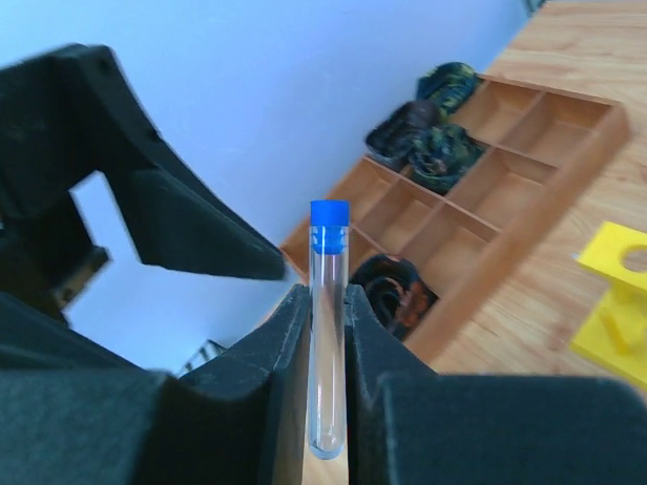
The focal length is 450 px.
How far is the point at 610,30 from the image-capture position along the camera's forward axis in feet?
1.755

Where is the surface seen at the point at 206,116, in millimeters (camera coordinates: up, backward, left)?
(150, -540, 137)

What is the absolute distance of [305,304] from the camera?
0.410 ft

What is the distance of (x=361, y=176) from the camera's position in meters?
0.624

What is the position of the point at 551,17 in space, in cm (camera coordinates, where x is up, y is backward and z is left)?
(32.0, -61.7, -32.5)

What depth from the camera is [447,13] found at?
2.067 ft

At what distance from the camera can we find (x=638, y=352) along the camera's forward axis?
0.326 meters

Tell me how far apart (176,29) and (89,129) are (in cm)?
35.7

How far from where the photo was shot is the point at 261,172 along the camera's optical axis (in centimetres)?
59.9

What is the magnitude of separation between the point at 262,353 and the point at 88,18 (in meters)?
0.488

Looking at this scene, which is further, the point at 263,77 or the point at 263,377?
the point at 263,77

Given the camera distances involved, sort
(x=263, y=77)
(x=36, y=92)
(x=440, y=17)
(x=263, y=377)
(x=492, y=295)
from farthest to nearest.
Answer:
(x=440, y=17), (x=263, y=77), (x=492, y=295), (x=36, y=92), (x=263, y=377)

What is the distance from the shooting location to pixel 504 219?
0.474m

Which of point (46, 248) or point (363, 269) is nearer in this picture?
point (46, 248)

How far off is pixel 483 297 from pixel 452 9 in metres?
0.433

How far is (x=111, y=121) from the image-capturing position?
0.597 ft

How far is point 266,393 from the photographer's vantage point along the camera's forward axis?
0.228ft

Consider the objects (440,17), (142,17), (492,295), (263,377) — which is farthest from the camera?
(440,17)

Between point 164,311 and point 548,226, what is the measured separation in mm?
489

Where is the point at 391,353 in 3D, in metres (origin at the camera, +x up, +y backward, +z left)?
(-0.022, -0.089, -0.014)

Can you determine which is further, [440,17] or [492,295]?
[440,17]

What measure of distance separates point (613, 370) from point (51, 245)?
0.379 metres

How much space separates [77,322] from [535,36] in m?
0.720
